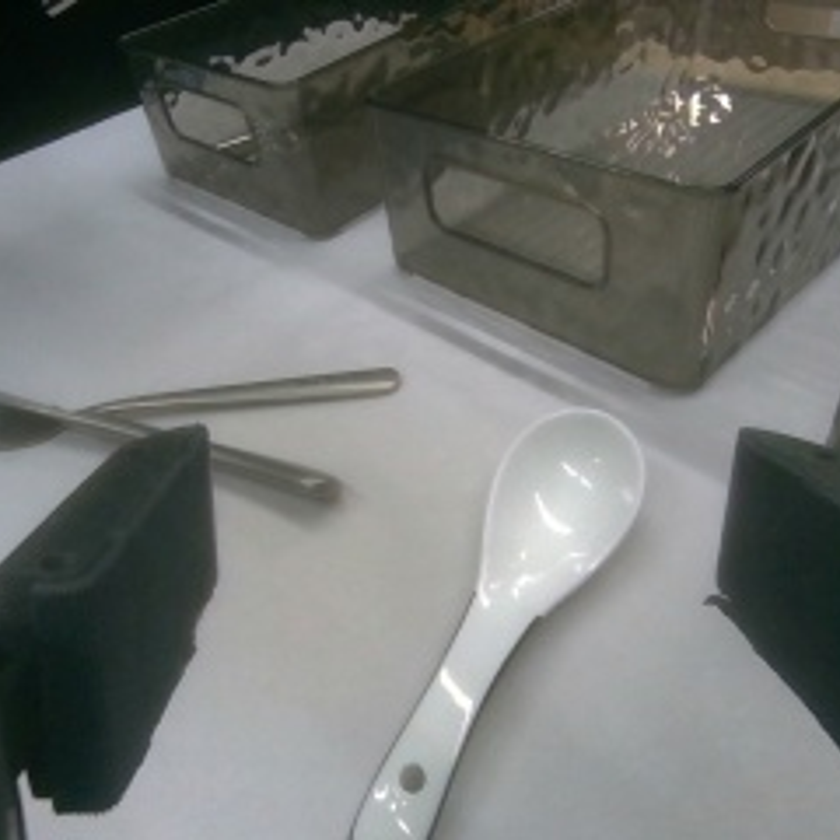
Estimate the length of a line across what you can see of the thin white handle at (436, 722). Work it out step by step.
Real size ~ 1.3 cm
Opposite edges: (413, 711), (463, 736)
Apparent size = sqrt((463 - 413)**2 + (736 - 711)**2) = 56 px
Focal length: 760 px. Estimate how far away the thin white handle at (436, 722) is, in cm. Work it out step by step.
Depth = focal length * real size / apparent size = 760 * 1.3 / 56 = 17.6 cm
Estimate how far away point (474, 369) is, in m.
0.29
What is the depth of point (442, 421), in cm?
26.9
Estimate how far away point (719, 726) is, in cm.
17.9
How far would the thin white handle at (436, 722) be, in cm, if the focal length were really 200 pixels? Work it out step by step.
Depth = focal length * real size / apparent size = 200 * 1.3 / 56 = 4.6 cm
